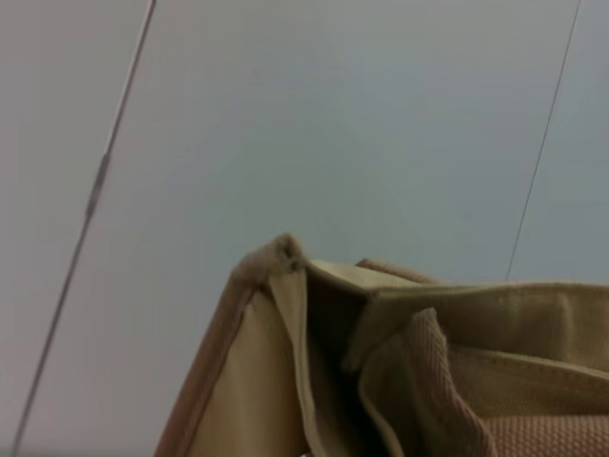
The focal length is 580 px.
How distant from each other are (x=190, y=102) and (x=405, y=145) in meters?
0.20

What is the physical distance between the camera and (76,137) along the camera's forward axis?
0.44 m

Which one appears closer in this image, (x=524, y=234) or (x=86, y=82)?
(x=86, y=82)

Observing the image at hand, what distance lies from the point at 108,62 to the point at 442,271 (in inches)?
13.54

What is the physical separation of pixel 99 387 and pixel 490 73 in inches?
17.57

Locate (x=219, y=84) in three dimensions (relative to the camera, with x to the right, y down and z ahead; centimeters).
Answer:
(-6.2, -11.7, 46.1)

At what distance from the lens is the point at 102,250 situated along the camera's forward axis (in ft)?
1.48

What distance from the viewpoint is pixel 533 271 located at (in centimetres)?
59.7

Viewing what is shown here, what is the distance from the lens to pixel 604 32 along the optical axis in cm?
61.2

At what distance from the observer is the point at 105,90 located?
1.450 ft

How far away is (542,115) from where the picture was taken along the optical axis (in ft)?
1.92

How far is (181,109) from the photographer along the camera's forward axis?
0.45m

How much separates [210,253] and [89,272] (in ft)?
0.30

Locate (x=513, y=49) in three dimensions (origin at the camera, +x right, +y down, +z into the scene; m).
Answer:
(0.207, -0.176, 0.564)

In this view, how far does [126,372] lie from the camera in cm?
46.7

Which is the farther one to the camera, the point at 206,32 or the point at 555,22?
the point at 555,22

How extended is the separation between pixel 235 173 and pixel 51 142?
0.453ft

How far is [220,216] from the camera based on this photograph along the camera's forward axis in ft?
1.55

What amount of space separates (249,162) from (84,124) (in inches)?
5.05

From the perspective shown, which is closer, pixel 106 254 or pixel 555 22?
pixel 106 254

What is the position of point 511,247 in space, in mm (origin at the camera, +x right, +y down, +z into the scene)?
(213, 16, 584)
